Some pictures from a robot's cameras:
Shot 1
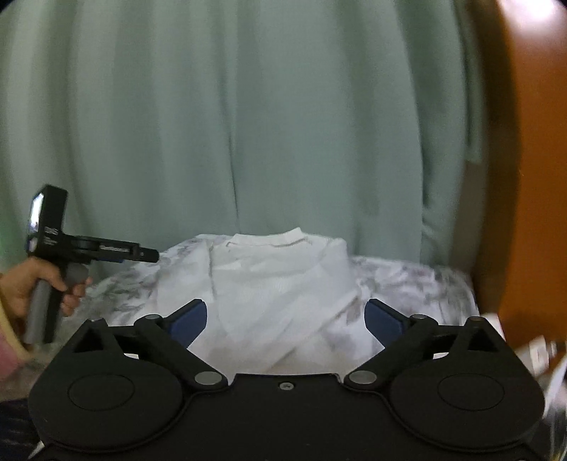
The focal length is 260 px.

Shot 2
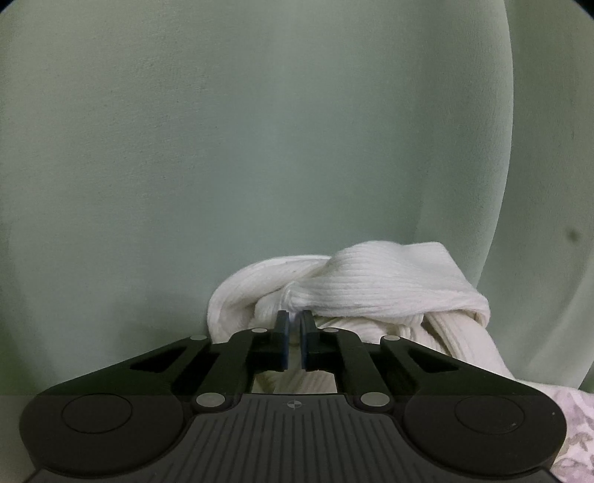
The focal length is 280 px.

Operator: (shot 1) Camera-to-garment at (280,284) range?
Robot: 16.7 inches
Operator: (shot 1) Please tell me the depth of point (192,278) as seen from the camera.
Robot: 17.8 inches
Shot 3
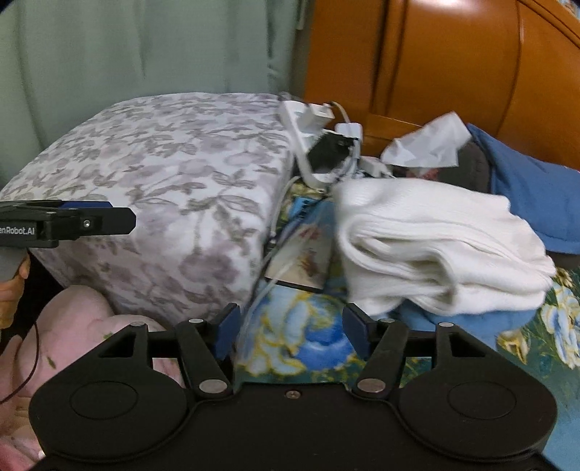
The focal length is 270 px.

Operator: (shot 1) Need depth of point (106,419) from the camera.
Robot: 1.4 inches
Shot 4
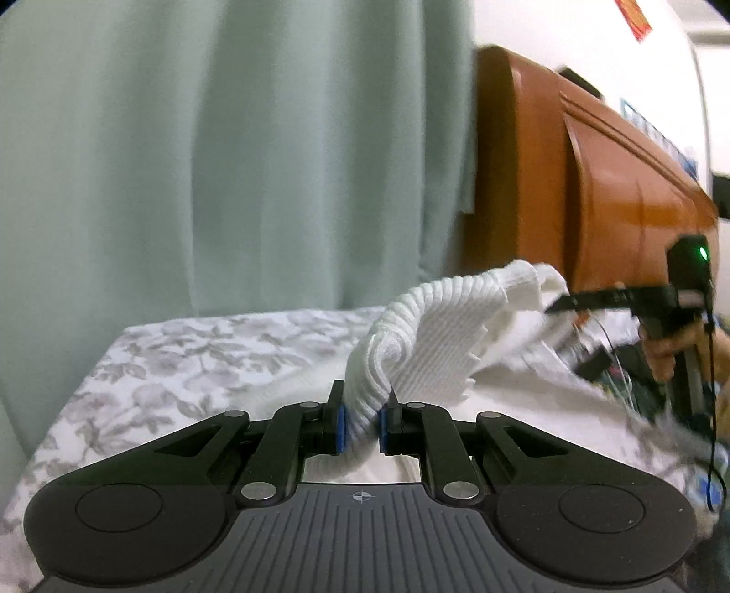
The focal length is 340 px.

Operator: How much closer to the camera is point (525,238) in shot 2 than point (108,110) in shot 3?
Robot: 17.1 inches
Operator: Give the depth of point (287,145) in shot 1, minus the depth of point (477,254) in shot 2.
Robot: 9.7 inches
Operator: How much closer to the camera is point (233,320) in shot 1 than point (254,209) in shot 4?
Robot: 6.3 inches
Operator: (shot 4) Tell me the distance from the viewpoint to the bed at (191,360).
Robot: 15.8 inches
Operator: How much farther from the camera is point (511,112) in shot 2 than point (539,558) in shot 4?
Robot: 4.8 inches
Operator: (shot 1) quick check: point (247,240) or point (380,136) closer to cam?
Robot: point (380,136)
